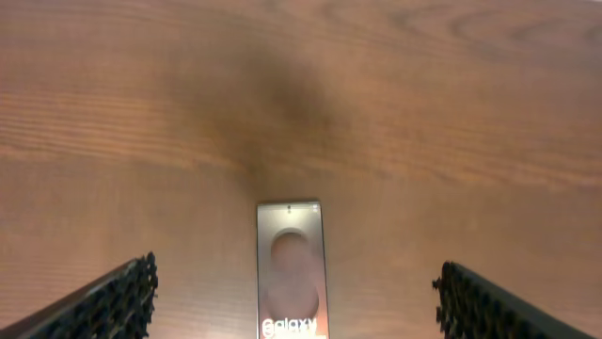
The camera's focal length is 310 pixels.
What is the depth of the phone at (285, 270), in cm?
35.7
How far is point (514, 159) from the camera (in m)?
0.42
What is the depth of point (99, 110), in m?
0.36
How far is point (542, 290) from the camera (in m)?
0.38
